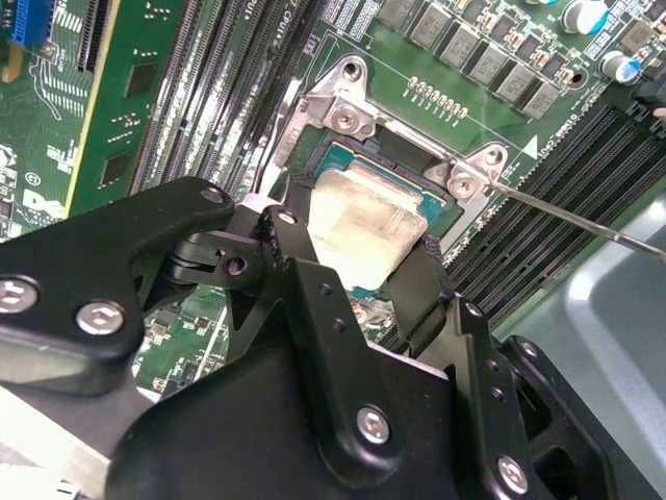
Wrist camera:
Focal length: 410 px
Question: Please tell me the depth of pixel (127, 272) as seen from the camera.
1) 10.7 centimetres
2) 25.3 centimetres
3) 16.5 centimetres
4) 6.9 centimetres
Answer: 4

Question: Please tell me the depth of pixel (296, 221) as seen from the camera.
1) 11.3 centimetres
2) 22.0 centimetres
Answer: 1

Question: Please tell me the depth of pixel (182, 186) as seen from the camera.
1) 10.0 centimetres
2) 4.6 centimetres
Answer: 1

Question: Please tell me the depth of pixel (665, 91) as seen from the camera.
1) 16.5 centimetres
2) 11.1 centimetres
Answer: 2

